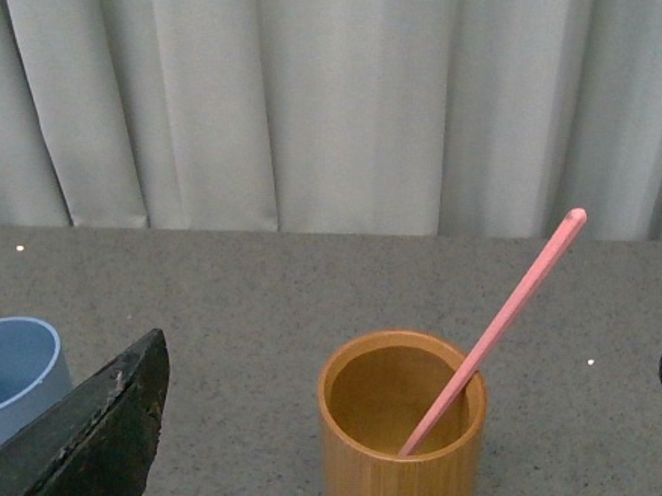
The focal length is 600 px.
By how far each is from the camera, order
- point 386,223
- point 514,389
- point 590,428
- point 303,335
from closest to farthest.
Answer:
point 590,428
point 514,389
point 303,335
point 386,223

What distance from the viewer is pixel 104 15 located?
0.551m

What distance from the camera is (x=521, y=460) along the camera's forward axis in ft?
1.338

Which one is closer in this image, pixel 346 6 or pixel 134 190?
pixel 346 6

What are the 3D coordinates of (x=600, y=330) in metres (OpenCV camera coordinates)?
(0.231, 0.071, 0.508)

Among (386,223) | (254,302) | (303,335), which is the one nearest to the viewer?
(303,335)

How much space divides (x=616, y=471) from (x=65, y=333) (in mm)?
440

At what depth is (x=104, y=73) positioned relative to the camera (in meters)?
0.561

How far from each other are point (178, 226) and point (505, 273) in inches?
13.64

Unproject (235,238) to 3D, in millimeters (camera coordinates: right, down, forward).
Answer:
(-99, -10, 632)

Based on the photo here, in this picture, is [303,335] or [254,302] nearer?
[303,335]

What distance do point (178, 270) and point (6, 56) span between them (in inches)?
9.99

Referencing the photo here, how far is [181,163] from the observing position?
59.8cm

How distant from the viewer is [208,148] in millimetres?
587

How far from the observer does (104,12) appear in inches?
21.62

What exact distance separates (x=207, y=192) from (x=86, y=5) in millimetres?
205

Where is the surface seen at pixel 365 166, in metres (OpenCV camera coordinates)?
(0.035, -0.081, 0.594)

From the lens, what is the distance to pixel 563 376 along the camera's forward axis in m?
0.468

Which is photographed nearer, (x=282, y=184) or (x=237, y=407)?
(x=237, y=407)

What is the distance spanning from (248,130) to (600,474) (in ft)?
1.345

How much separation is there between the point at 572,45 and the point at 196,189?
39.0cm

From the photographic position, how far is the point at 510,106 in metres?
0.572

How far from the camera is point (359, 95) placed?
0.553 m
